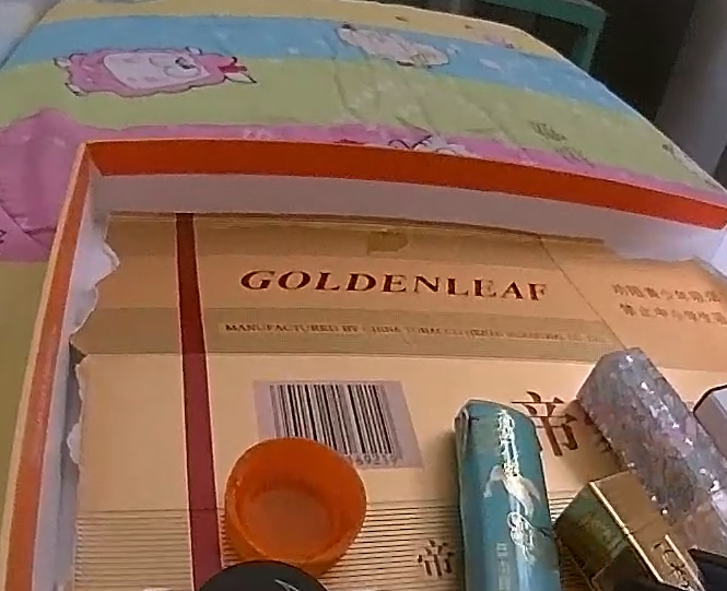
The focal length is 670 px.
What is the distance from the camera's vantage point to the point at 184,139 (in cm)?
23.2

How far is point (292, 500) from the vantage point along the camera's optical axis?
14.4 cm

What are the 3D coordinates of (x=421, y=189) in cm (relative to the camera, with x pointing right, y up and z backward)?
(2.3, 4.2, -26.5)

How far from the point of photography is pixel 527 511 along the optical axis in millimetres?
148

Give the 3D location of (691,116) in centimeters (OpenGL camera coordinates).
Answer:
(117.4, 68.6, -216.5)

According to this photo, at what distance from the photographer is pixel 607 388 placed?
0.611 ft

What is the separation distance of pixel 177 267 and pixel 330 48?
32.0 centimetres

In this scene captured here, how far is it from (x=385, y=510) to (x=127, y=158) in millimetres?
153

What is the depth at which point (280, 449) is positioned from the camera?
14.6 cm

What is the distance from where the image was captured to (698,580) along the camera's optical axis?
133 millimetres

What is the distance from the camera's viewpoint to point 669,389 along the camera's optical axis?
18.4cm

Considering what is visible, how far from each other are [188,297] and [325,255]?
56mm

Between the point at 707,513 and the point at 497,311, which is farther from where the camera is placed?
the point at 497,311

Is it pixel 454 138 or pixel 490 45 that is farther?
pixel 490 45

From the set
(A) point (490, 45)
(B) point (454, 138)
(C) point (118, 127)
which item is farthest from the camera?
(A) point (490, 45)

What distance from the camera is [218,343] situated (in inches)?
7.32

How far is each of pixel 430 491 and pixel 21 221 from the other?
0.18m

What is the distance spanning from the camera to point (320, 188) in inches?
10.01

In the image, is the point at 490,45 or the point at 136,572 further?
the point at 490,45

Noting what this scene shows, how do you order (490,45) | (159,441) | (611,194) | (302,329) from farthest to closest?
(490,45), (611,194), (302,329), (159,441)

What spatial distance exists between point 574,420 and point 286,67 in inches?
12.58

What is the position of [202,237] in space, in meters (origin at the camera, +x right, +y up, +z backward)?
(-0.057, 0.022, -0.237)

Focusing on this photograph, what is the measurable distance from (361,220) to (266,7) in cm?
40.1
